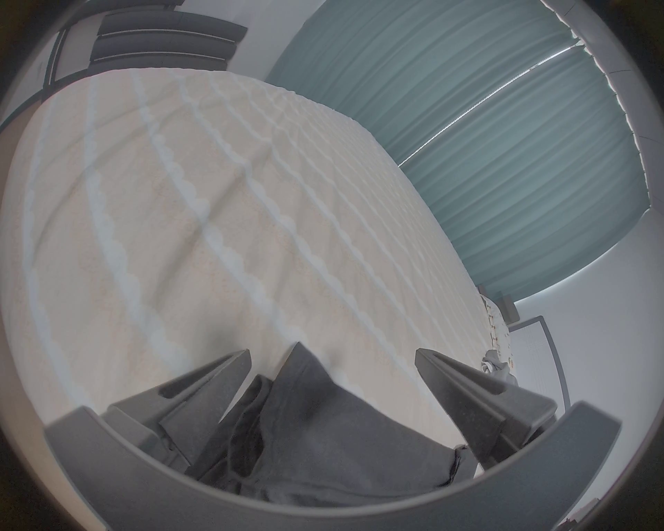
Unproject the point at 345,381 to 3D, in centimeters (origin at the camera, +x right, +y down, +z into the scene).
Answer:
(1.4, 11.1, 15.5)

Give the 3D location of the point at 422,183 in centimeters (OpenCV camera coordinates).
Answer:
(72.8, -65.0, 125.8)

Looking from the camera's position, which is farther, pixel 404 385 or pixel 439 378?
pixel 404 385

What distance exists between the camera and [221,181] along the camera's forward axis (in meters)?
0.156

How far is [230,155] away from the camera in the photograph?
17.9 cm

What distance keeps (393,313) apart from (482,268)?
1699mm

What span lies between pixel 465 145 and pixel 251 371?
1.635 metres

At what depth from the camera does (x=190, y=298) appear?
10.5cm

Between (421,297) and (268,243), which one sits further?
(421,297)

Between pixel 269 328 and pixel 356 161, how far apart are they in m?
0.489

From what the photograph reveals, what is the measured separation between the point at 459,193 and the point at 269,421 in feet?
5.330

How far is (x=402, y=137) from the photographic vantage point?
114.0 centimetres

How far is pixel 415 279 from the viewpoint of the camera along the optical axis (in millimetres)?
358

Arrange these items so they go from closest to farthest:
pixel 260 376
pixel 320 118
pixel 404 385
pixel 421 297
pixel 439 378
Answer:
pixel 439 378 → pixel 260 376 → pixel 404 385 → pixel 421 297 → pixel 320 118

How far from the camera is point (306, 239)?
202mm

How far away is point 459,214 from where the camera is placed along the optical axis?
4.040 ft

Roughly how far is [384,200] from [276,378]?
0.458 m

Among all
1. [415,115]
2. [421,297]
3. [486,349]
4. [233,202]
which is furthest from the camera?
[415,115]

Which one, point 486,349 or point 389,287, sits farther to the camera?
point 486,349

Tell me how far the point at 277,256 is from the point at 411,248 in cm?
35.6

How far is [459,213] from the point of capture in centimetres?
122.7

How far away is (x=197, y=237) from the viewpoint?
12.3cm

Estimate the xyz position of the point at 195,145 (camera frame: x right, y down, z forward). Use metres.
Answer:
(-0.154, -0.137, 0.151)
